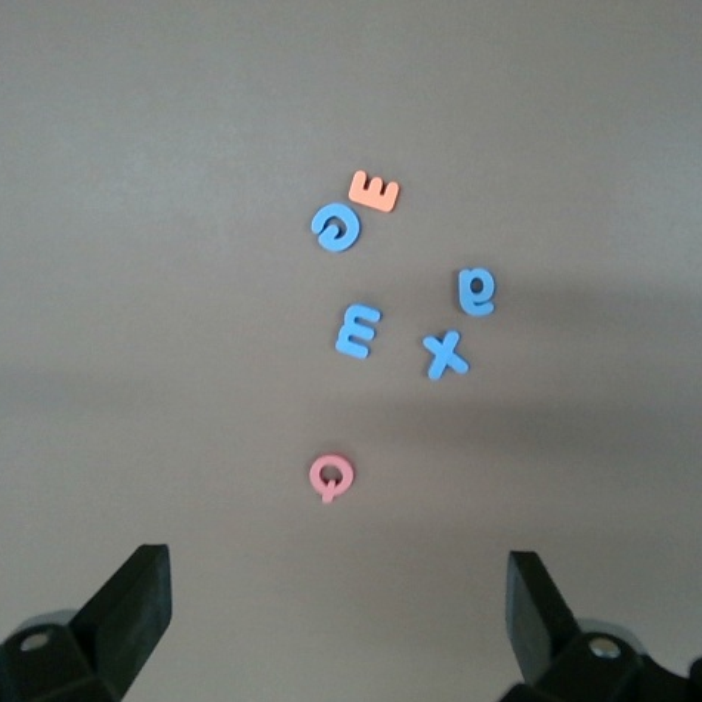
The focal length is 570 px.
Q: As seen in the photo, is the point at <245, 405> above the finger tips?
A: yes
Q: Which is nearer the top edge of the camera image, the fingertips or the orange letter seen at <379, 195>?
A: the orange letter seen at <379, 195>
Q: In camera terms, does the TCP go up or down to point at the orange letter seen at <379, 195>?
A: up
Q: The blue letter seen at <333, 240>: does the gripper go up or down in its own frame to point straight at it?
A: up
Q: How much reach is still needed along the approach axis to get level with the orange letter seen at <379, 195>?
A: 9.6 inches
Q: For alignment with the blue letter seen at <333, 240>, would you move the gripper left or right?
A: left
